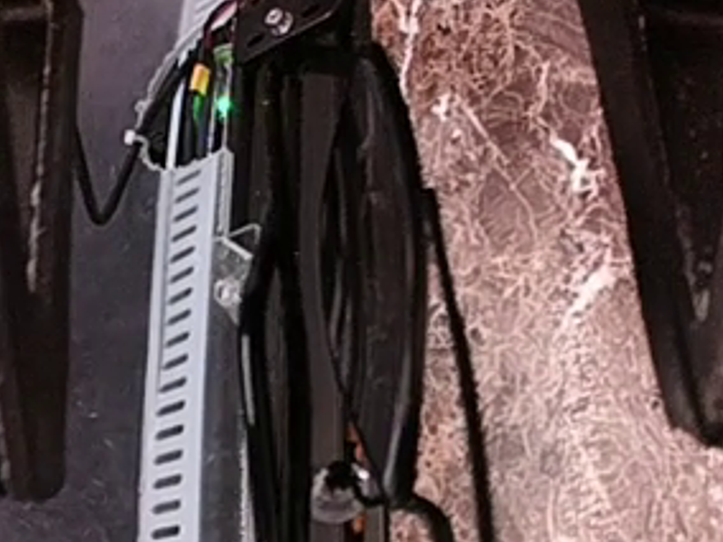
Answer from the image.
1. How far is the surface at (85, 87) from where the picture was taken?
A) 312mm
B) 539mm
B
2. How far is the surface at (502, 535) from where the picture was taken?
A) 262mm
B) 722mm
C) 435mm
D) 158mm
A
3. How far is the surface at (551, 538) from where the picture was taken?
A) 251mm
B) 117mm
A
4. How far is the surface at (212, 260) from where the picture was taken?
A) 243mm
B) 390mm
B
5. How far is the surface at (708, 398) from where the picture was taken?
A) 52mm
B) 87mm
B
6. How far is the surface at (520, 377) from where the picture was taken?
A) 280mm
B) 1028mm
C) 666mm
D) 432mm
A
